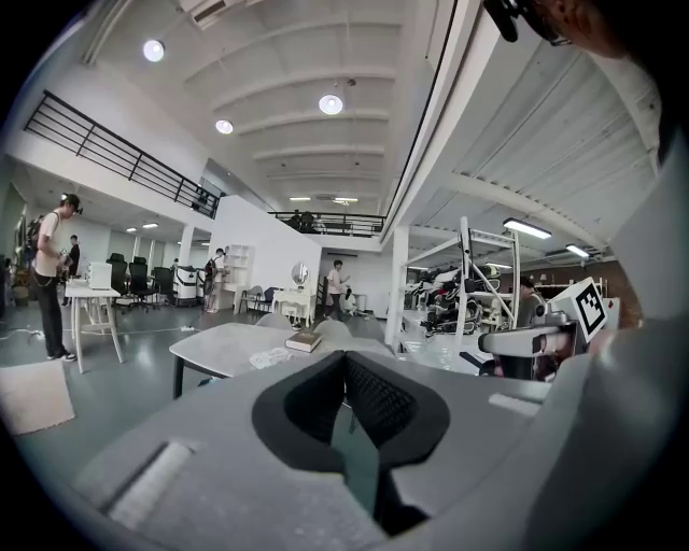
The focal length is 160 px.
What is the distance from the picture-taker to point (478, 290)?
1.097 m

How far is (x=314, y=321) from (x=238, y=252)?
3.055 m

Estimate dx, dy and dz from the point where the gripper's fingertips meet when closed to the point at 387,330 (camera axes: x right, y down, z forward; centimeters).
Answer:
(88.5, 116.9, 306.5)

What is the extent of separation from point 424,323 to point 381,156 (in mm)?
6671

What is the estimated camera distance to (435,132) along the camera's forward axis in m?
1.230

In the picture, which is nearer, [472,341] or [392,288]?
[472,341]

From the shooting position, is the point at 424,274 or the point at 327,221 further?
the point at 327,221

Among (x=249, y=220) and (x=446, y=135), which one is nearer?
(x=446, y=135)

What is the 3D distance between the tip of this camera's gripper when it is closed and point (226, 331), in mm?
1179

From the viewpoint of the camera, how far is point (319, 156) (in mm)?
5996

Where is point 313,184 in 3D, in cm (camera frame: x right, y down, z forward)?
(-159.4, -467.9, 802.3)

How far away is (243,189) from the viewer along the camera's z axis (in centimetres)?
709.3

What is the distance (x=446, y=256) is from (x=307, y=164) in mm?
7254

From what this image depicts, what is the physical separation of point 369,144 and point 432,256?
231.12 inches

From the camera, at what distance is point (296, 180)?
303.83 inches

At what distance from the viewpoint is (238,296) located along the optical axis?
3.961 m

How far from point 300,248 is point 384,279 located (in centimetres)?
346.4

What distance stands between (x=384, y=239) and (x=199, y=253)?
890.4 cm

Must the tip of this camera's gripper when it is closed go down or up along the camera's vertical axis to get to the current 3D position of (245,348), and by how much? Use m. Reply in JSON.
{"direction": "down", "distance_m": 0.362}

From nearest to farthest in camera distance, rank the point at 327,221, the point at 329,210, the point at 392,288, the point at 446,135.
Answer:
the point at 446,135 < the point at 392,288 < the point at 327,221 < the point at 329,210

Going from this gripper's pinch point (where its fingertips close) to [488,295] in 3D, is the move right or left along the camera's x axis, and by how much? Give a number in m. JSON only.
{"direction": "right", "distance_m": 1.146}

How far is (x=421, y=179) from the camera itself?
176.1 cm

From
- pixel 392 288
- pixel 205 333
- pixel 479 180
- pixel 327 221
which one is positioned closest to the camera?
pixel 205 333

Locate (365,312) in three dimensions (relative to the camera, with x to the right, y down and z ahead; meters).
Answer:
(0.845, 1.586, 6.140)

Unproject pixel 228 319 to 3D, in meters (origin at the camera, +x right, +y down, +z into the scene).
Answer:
(-2.750, 1.138, 3.343)

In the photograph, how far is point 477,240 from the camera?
1.114 meters

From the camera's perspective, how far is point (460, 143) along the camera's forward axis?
100.8cm
